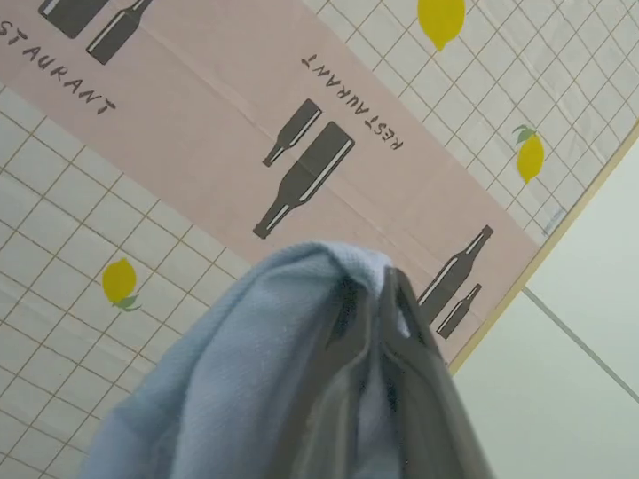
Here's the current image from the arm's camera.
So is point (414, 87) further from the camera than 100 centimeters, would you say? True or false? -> false
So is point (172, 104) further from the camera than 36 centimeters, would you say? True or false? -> true
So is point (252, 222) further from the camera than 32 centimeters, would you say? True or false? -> true
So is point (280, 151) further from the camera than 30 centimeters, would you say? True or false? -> true
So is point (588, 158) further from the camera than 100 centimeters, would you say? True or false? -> false
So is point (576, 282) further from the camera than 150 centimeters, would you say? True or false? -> false
